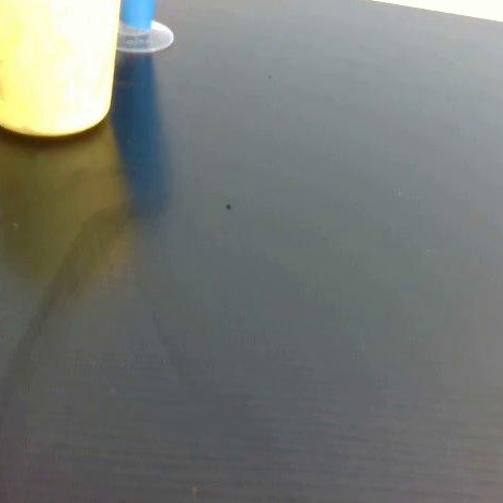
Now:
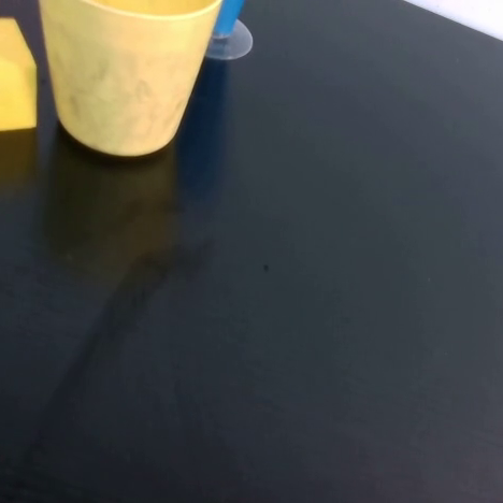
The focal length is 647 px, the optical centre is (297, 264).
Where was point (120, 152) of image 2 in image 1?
[55, 130]
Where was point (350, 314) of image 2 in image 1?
[329, 236]
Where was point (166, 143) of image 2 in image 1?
[101, 117]
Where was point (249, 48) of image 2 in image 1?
[171, 41]
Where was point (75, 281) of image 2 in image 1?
[23, 241]
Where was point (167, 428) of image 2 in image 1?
[152, 358]
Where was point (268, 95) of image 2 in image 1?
[199, 74]
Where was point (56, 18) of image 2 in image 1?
out of view
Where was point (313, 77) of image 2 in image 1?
[241, 57]
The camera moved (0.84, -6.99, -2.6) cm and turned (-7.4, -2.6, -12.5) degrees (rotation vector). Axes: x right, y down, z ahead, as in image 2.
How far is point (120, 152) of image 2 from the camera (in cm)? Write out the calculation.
In image 1: (55, 130)
Lens distortion: small
Without the rotation = (55, 130) rotated by (7.4, 2.6, 12.5) degrees = (123, -5)
Shift in y = -5 − 152 = -157 px
Pixels from centre = -5 − 264 = -269 px
Depth = (focal length × move down − pixels from centre × move ahead) ÷ shift = (647 × (-6.99) − (-269) × (-2.6)) ÷ (-157) = (-4522.53 − 699.4) ÷ (-157) = -5221.93 ÷ (-157) = 33.3 cm
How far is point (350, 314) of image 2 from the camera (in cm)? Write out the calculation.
In image 1: (329, 236)
Lens distortion: small
Without the rotation = (329, 236) rotated by (7.4, 2.6, 12.5) degrees = (374, 163)
Shift in y = 163 − 314 = -151 px
Pixels from centre = 163 − 264 = -101 px
Depth = (focal length × move down − pixels from centre × move ahead) ÷ shift = (647 × (-6.99) − (-101) × (-2.6)) ÷ (-151) = (-4522.53 − 262.6) ÷ (-151) = -4785.13 ÷ (-151) = 31.7 cm
